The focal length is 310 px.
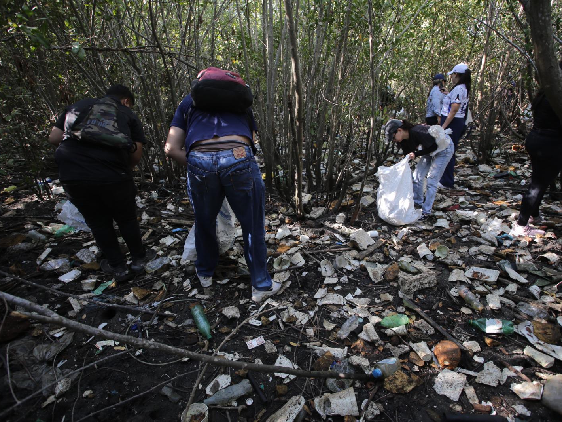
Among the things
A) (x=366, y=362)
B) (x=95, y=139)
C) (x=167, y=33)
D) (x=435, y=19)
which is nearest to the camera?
(x=366, y=362)

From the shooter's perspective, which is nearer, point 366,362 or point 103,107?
point 366,362

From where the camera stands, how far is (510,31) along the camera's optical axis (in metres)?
4.67

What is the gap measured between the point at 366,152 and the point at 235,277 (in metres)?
3.92

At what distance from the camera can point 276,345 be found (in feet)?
6.83

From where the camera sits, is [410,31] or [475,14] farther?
[475,14]

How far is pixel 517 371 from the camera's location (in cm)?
175

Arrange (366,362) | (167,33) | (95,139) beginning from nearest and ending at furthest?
(366,362), (95,139), (167,33)

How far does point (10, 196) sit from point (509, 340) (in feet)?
19.2

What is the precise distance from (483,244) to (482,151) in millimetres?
2972

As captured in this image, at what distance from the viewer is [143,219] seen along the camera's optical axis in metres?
3.84

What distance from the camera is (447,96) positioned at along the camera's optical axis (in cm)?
429

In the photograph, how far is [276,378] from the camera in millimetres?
1845

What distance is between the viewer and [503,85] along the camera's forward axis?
4.60 metres

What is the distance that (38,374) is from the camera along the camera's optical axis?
1.91 metres

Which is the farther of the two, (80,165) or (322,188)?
(322,188)

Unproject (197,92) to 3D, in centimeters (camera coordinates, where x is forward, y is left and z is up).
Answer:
(201, 54, 76)

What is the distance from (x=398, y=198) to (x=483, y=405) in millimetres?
2145

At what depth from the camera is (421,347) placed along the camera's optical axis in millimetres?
1959

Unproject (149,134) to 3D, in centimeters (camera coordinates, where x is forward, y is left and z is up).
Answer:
(445, 185, 109)

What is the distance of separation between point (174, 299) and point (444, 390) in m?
1.98

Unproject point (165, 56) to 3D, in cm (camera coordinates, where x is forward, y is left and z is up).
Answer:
(418, 152, 205)

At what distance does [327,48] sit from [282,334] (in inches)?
115
